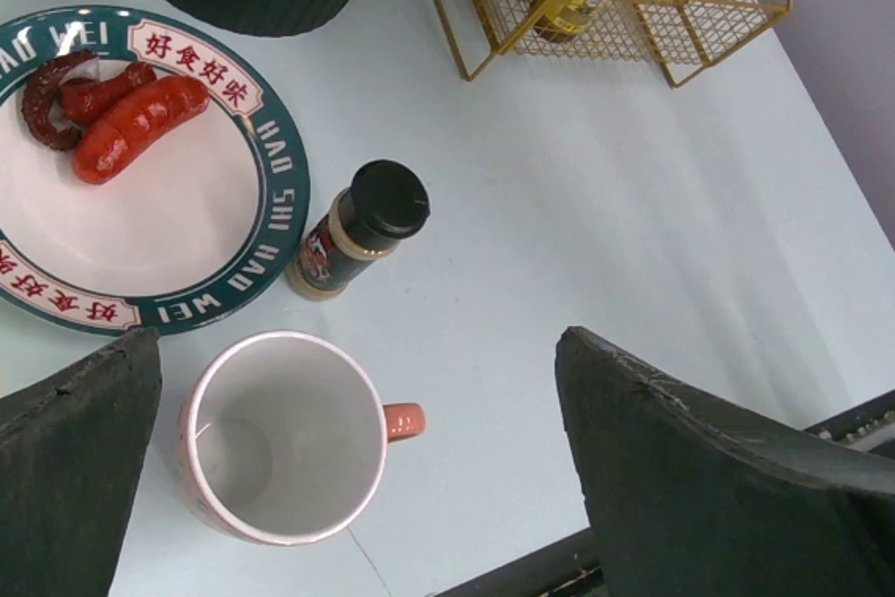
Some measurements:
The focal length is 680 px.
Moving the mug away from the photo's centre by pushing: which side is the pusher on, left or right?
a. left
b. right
b
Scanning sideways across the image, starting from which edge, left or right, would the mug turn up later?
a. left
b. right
b
